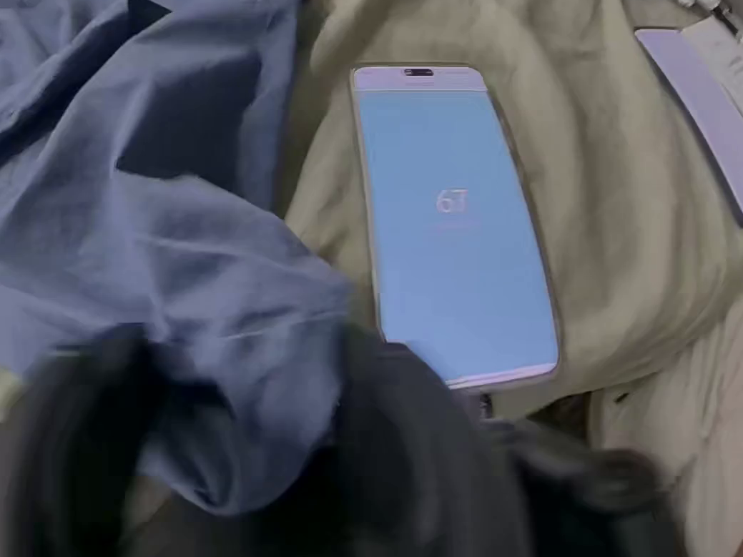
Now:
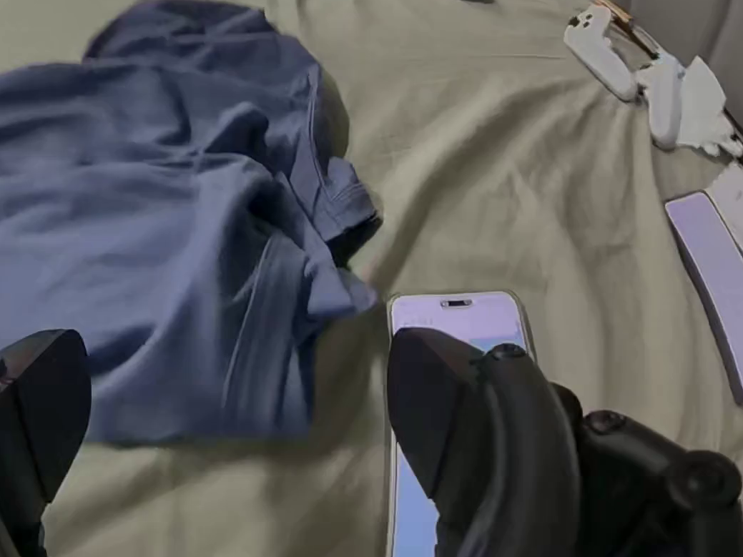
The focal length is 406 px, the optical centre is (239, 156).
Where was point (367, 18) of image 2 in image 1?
out of view
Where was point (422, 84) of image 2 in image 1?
out of view
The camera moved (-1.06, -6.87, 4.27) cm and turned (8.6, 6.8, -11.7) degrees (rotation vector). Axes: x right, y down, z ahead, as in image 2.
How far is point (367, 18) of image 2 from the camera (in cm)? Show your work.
In image 1: out of view, so can't triangulate
Depth ≈ 34.5 cm
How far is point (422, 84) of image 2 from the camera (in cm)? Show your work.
In image 1: out of view, so can't triangulate
Depth ≈ 27.5 cm
